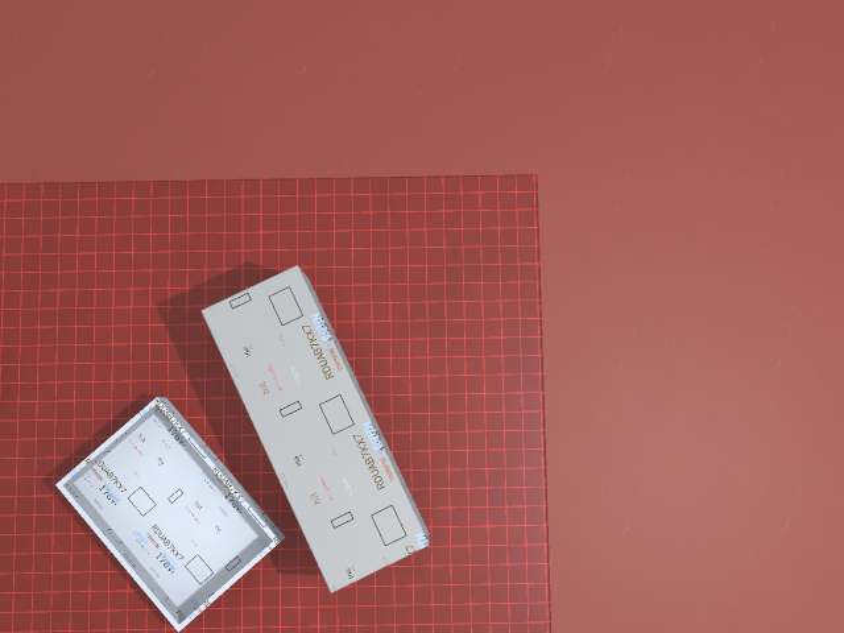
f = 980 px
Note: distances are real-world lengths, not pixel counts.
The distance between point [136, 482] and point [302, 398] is 198 mm.
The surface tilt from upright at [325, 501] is 90 deg.
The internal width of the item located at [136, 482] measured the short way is 109 mm.
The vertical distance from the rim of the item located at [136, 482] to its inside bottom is 28 mm.
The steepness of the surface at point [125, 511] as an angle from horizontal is 0 deg.
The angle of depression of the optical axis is 84 deg.
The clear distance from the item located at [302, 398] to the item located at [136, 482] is 30 mm.
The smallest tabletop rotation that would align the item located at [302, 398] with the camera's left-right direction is 64 deg.
